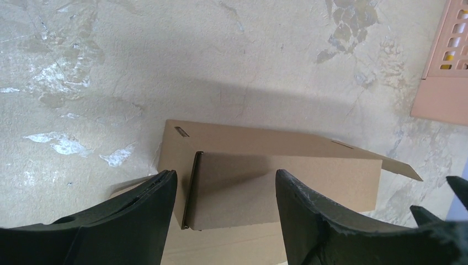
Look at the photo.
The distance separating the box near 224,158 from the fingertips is 1.4cm.
